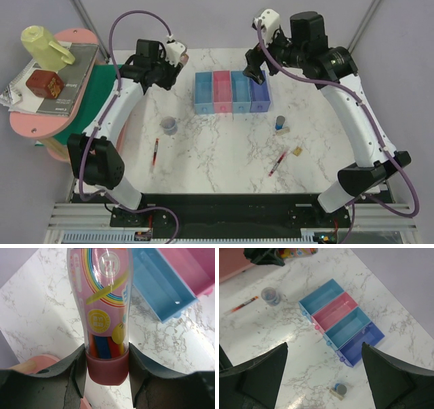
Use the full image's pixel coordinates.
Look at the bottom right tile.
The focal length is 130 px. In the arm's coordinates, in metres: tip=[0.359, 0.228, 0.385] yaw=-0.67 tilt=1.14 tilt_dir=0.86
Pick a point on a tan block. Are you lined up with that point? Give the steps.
Tan block: pixel (335, 393)
Going straight down, the gripper lands at: (317, 360)
Gap right in the picture ≈ 0.061 m
Gap up in the picture ≈ -0.119 m
Picture right, in the arm's axes = (cos(yaw), sin(yaw)) = (cos(-0.67), sin(-0.67)) = (0.784, -0.621)
Picture up, in the arm's axes = (-sin(yaw), cos(yaw)) = (0.621, 0.784)
Move = gap right × picture right + gap up × picture up = 0.061 × (0.784, -0.621) + (-0.119) × (0.621, 0.784) = (-0.026, -0.131) m
New position = tip + move = (0.359, 0.228) + (-0.026, -0.131) = (0.333, 0.097) m
Length of the move = √((-0.026)² + (-0.131)²) = 0.134 m
Lined up (within 0.02 m)? 0.134 ≥ 0.02, so no
